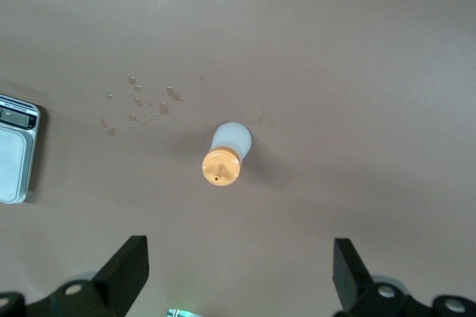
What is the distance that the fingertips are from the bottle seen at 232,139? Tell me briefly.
Distance from the claw tips to the bottle seen at 232,139 is estimated at 34.8 cm.
